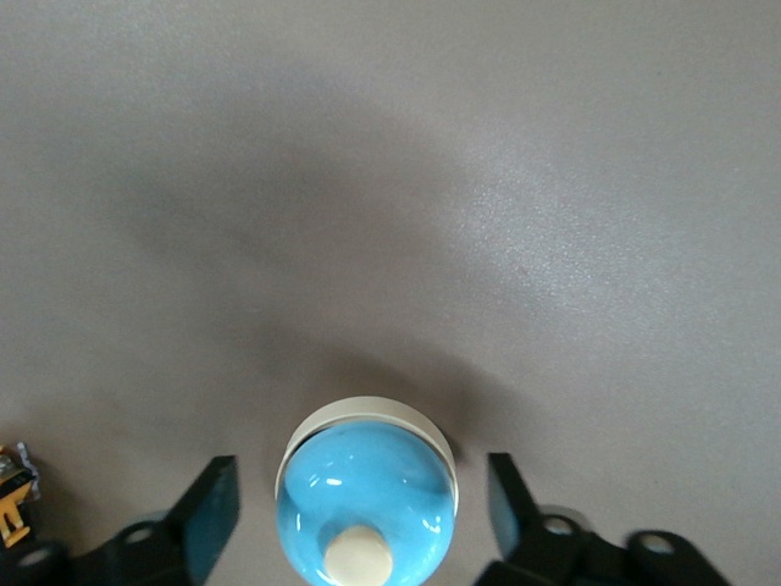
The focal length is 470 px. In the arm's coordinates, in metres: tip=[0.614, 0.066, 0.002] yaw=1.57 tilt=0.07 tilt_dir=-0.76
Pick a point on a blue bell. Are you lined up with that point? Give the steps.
Blue bell: at (365, 493)
Going straight down, the gripper lands at: (362, 466)
Gap right in the picture ≈ 0.004 m
Gap up in the picture ≈ 0.007 m (measured in the arm's xy plane; from this camera angle, the point appears below the landing spot)
Picture right, in the arm's axes = (cos(yaw), sin(yaw)) = (cos(1.57), sin(1.57)) = (0.001, 1.000)
Picture up, in the arm's axes = (-sin(yaw), cos(yaw)) = (-1.000, 0.001)
Move = gap right · picture right + gap up · picture up = 0.004 · (0.001, 1.000) + 0.007 · (-1.000, 0.001) = (-0.007, 0.004) m
Goal = tip + move = (0.614, 0.066) + (-0.007, 0.004) = (0.607, 0.070) m
Distance to move = √((-0.007)² + 0.004²) = 0.008 m
Lined up (within 0.02 m)? 0.008 < 0.02, so yes
